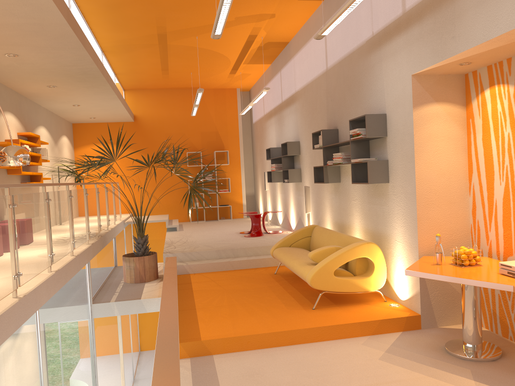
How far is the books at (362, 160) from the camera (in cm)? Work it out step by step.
Endpoints: (350, 160), (376, 159)
Physical size ≈ 30.6 cm
Size in pixels = sqrt((376 - 350)^2 + (160 - 159)^2) = 26 px
Focal length ≈ 450 px
Distance = focal length * physical size / size in pixels = 450 * 30.6 / 26 = 529.6 cm
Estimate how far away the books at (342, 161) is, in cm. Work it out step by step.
Endpoints: (333, 162), (351, 161)
Physical size ≈ 23.4 cm
Size in pixels = sqrt((351 - 333)^2 + (162 - 161)^2) = 18 px
Distance = focal length * physical size / size in pixels = 450 * 23.4 / 18 = 585.0 cm
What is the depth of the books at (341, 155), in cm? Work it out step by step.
Endpoints: (332, 154), (350, 154)
Physical size ≈ 24.0 cm
Size in pixels = 350 - 332 = 18 px
Distance = focal length * physical size / size in pixels = 450 * 24.0 / 18 = 600.0 cm
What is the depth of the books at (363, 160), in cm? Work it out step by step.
Endpoints: (351, 161), (376, 159)
Physical size ≈ 30.1 cm
Size in pixels = sqrt((376 - 351)^2 + (161 - 159)^2) = 25 px
Distance = focal length * physical size / size in pixels = 450 * 30.1 / 25 = 541.8 cm
